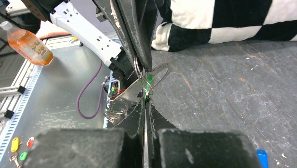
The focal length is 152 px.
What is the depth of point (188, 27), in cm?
49.4
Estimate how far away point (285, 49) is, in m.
0.526
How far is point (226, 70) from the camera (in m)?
0.521
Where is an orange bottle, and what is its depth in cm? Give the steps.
Pixel: (28, 43)
Opposite edges: (17, 52), (33, 33)
Span in the image = √((33 − 17)² + (52 − 33)²) = 25 px
True span ≈ 10.1 cm
Distance from the camera = focal length × true span / span in the image = 152 × 10.1 / 25 = 61.4 cm
